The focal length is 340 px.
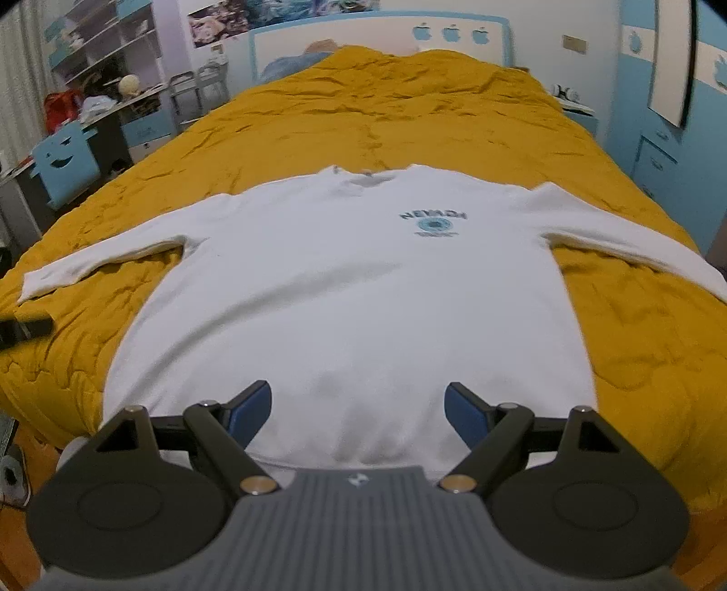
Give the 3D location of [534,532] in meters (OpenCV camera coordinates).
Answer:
(0.028, 0.037, 0.040)

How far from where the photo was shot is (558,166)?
0.480 meters

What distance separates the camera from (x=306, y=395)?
236 millimetres

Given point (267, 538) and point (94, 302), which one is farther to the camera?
point (94, 302)

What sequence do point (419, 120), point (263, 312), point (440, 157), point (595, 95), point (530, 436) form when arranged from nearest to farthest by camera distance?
point (530, 436) → point (263, 312) → point (440, 157) → point (419, 120) → point (595, 95)

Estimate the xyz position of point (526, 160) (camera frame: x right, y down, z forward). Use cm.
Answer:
(28.3, -24.8, 49.5)

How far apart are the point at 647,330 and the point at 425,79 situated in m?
1.083

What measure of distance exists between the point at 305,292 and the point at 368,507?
269 mm

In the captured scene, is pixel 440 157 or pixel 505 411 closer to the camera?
pixel 505 411

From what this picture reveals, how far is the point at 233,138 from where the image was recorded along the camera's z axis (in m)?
0.706

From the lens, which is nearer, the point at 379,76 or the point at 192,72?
the point at 379,76

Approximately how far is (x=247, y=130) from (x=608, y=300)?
2.748 ft

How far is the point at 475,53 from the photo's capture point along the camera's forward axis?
139.1cm

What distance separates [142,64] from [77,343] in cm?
223.4

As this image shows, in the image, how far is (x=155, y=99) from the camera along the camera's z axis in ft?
4.916

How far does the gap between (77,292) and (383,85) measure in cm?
107.0

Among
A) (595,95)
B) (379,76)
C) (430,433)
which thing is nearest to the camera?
(430,433)

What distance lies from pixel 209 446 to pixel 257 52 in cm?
219.1

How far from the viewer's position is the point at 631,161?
1406mm

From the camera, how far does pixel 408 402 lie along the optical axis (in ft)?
0.747

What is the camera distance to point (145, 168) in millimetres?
666

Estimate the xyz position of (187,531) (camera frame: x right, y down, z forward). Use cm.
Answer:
(-2.8, 3.7, 4.0)

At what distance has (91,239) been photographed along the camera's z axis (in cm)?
46.7
